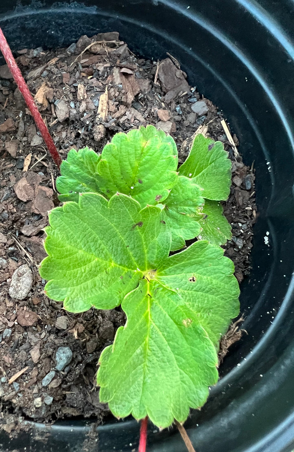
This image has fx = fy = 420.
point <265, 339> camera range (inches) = 8.0
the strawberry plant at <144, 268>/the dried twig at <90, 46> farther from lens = dried twig
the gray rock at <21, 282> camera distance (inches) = 8.6
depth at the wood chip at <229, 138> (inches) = 9.5
